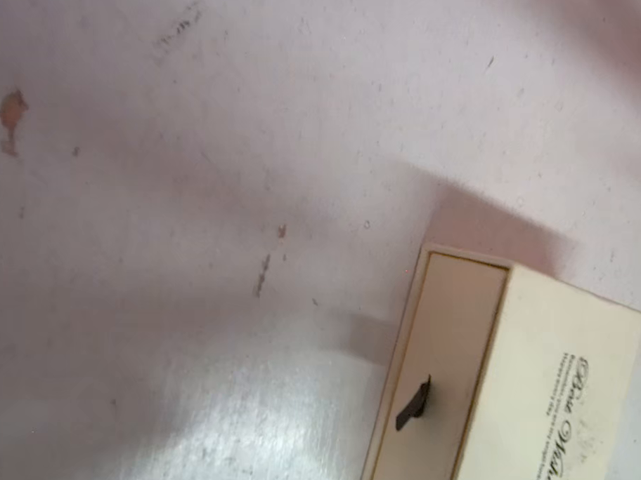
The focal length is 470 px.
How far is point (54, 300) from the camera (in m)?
0.092
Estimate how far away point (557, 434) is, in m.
0.142
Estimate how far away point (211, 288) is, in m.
0.110
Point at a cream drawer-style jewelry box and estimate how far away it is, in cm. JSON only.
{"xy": [509, 371], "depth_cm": 12.6}
